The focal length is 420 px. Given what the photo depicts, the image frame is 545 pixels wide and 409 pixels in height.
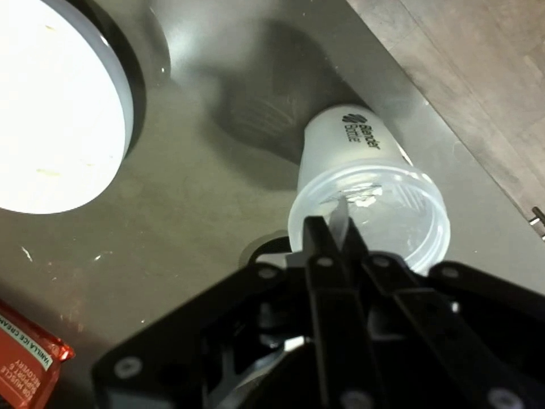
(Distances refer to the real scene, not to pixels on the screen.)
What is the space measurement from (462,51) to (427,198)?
110.8 cm

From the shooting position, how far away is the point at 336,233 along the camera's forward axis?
154mm

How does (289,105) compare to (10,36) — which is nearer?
(10,36)

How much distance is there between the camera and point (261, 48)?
0.310m

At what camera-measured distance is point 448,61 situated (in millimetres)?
1164

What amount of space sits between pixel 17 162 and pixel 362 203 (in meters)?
0.247

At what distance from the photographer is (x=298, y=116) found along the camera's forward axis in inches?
13.28

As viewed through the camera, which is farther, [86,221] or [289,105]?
[86,221]

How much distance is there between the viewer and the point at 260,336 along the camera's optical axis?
0.124 m

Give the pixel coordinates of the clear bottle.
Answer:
(373, 182)

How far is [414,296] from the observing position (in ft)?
0.338

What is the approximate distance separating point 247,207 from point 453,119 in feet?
3.475

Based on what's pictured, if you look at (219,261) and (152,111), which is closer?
(152,111)

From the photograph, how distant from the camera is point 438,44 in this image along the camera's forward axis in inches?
44.93

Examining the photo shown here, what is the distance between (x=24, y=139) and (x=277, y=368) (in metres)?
0.279

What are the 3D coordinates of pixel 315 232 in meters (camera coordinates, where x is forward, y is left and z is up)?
(0.155, -0.016, -0.010)

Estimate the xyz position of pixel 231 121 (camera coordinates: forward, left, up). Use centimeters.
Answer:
(34.1, 3.4, 6.8)

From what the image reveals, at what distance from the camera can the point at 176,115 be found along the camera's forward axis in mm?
339
